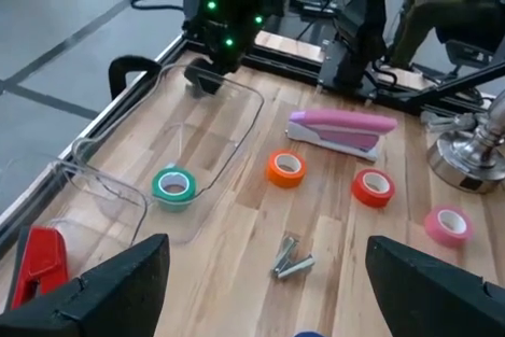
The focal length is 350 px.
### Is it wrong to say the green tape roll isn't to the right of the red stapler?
Yes.

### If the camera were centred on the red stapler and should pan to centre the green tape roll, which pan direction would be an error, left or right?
Left.

